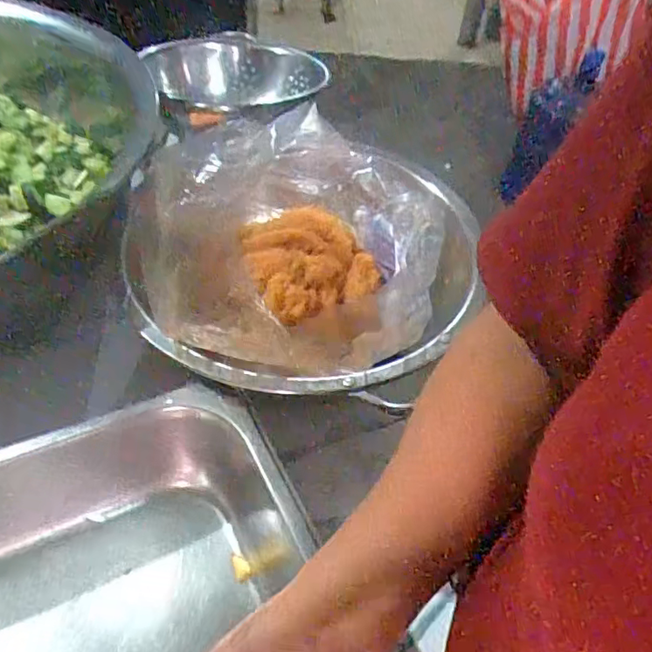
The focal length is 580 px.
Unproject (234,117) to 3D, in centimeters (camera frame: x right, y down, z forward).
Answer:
(-10.9, -24.9, 68.8)

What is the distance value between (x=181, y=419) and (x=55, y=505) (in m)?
0.117

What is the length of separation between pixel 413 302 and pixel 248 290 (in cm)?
15.9

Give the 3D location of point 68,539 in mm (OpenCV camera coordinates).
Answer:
(-205, 170, 459)

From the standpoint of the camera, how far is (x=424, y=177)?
646 mm

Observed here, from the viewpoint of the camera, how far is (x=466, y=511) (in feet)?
0.980

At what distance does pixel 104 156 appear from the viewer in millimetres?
682

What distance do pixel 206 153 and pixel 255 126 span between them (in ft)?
0.504

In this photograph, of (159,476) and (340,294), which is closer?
(159,476)

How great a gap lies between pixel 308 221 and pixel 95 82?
15.16 inches

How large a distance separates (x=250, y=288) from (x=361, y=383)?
16.7 centimetres

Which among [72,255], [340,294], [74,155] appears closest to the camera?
[72,255]

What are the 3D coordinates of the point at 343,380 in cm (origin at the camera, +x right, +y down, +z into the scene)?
(1.3, 4.3, 45.1)

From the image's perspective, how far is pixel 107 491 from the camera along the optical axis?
46.3cm

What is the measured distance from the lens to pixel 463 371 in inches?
12.58

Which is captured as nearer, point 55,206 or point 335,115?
point 55,206

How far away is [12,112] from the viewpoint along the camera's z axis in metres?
0.690

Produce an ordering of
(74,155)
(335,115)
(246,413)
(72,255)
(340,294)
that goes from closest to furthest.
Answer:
(246,413)
(72,255)
(340,294)
(74,155)
(335,115)

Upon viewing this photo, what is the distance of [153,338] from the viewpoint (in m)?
0.468

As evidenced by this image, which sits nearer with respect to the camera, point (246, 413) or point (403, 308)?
point (246, 413)

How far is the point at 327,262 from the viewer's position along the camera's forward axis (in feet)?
1.858

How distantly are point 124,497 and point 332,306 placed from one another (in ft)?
0.801

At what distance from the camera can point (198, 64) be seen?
33.64 inches
